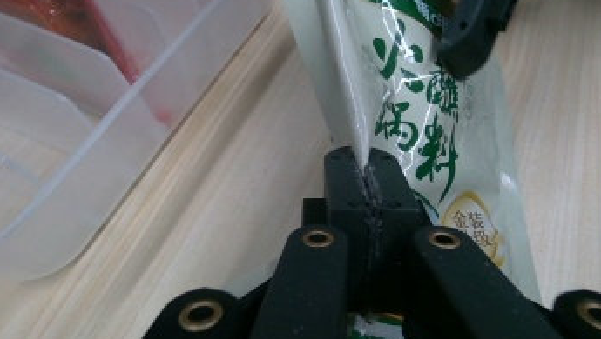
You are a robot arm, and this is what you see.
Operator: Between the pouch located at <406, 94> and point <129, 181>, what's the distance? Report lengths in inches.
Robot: I get 5.2 in.
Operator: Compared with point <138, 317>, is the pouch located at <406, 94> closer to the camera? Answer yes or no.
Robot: yes
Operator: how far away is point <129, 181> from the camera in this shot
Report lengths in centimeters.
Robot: About 18.2 cm from the camera.
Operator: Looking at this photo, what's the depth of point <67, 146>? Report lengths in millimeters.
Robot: That's 191 mm.
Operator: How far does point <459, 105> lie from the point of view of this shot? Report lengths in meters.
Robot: Maybe 0.143 m.
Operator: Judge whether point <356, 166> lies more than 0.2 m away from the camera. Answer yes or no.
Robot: no
